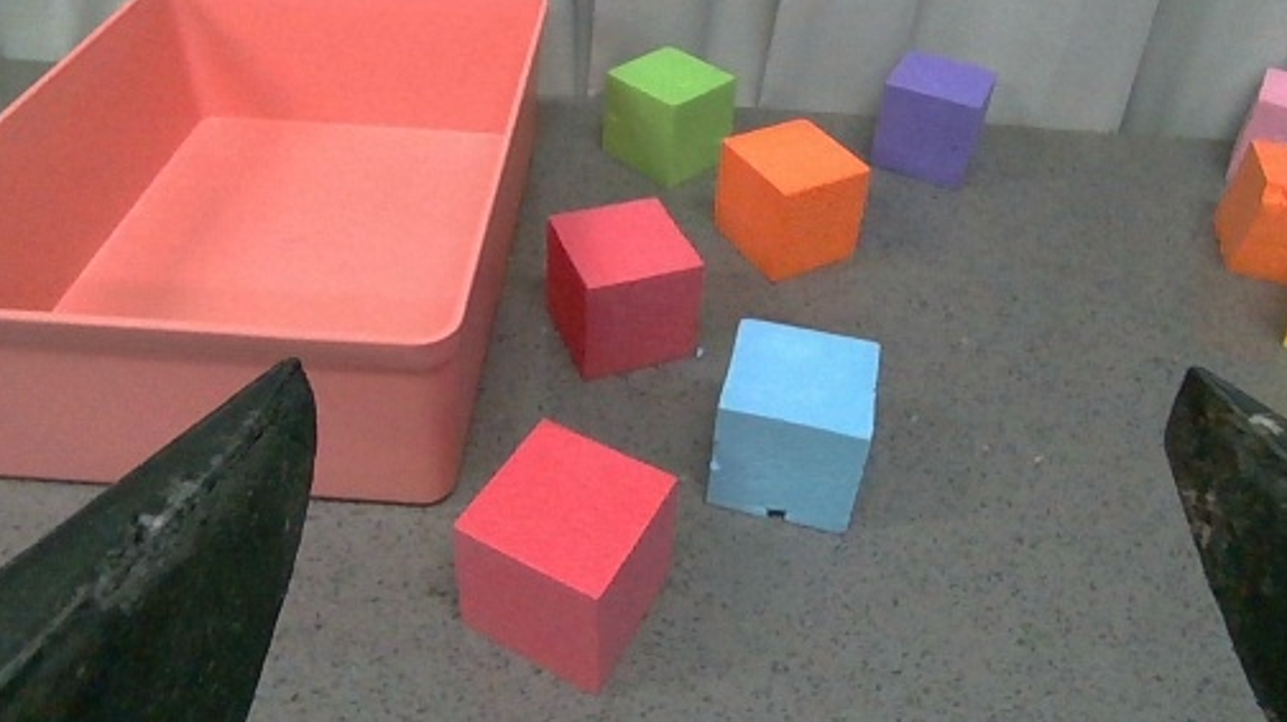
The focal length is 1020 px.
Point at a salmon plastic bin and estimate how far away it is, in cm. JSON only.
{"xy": [264, 172], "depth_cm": 64.3}
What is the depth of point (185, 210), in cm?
60.4
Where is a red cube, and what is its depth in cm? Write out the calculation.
Pixel: (565, 544)
Opposite edges: (509, 645), (614, 453)
Apparent span = sqrt((614 - 509)^2 + (645 - 453)^2) = 219 px
Actual span ≈ 7.9 cm
Distance = focal length * actual span / apparent span = 1020 * 7.9 / 219 = 36.8 cm
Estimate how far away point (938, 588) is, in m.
0.41
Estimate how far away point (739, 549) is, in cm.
42.2
